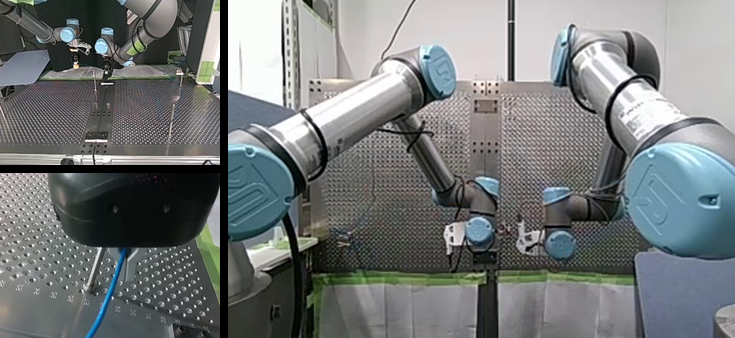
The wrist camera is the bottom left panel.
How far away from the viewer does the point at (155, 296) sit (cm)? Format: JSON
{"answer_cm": 31.7}
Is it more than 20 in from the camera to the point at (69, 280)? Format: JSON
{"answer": false}
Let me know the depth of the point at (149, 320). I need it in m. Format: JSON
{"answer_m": 0.283}
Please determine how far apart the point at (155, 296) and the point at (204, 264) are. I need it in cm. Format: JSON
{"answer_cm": 14.4}
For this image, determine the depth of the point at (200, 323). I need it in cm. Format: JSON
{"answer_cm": 30.2}
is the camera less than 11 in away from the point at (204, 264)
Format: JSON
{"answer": false}
